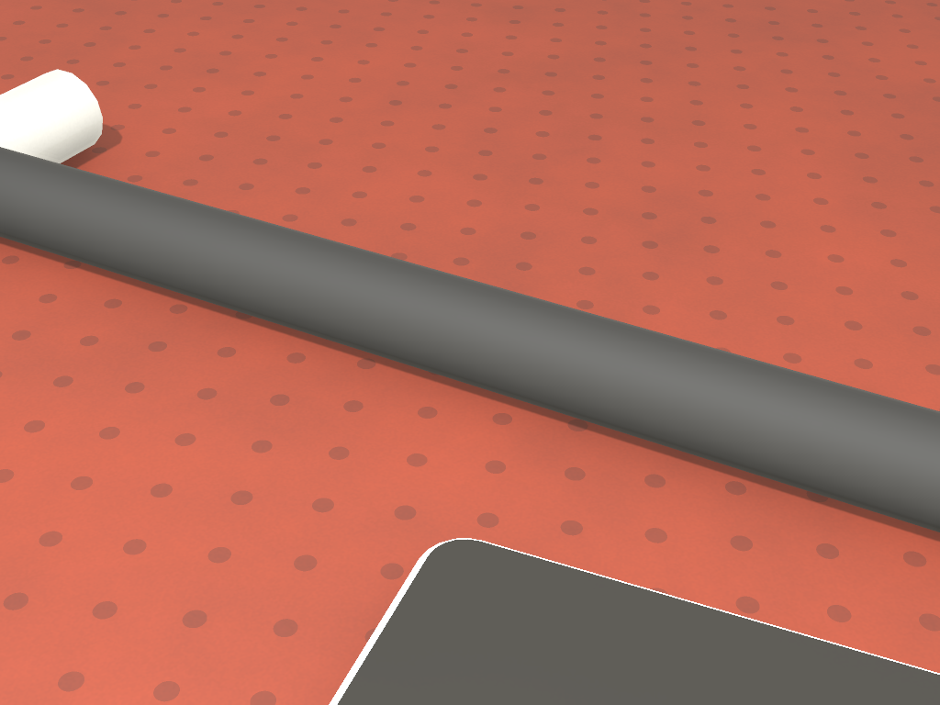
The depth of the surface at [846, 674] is 9.1 inches.
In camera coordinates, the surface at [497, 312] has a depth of 11.7 inches.
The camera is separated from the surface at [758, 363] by 11.1 inches.
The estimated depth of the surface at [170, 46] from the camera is 19.6 inches.
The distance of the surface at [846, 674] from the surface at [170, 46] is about 14.7 inches.
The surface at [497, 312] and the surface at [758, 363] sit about 2.4 inches from each other.
